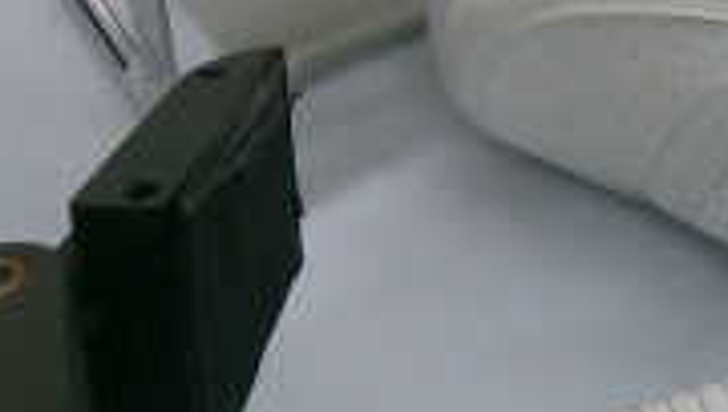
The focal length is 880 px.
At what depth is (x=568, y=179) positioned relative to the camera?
0.281 metres

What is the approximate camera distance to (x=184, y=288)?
7.9 cm

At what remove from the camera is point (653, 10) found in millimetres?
208

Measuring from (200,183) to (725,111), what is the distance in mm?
169

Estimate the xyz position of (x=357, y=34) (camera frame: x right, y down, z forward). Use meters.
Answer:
(-0.001, -0.060, 0.306)

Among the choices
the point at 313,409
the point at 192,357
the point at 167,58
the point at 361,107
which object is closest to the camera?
the point at 192,357

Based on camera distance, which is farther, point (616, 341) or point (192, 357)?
point (616, 341)

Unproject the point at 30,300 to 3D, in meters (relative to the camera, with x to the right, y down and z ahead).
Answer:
(-0.027, 0.007, 0.077)

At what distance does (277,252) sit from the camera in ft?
0.325

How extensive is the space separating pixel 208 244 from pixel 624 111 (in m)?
0.171

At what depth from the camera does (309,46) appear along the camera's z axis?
0.993 feet

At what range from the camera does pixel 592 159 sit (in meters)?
0.247

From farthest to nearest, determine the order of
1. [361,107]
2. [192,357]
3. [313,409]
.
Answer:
1. [361,107]
2. [313,409]
3. [192,357]

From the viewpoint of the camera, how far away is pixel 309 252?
26.3 cm

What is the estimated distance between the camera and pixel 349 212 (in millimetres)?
272

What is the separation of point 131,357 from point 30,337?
0.012m

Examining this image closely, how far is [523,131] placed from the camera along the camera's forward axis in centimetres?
25.2

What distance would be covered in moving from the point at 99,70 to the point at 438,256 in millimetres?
129

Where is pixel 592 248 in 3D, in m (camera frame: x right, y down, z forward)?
(0.071, 0.013, 0.266)

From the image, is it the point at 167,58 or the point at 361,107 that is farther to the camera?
the point at 361,107

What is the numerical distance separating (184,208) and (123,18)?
0.828 ft

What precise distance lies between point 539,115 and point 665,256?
0.064 meters
